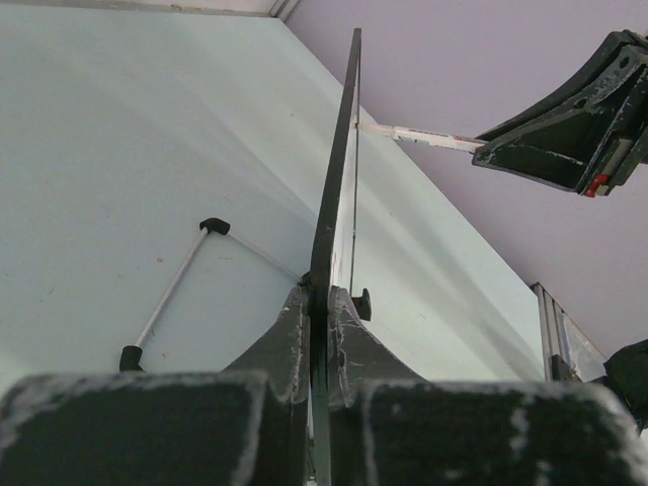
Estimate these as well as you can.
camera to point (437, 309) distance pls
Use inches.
Approx. 21.1 inches.
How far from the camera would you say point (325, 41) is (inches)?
Approx. 31.5 inches.
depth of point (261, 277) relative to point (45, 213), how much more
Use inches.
Approx. 3.6 inches.
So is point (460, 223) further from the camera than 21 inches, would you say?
Yes.
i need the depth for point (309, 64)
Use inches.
Approx. 29.4 inches.
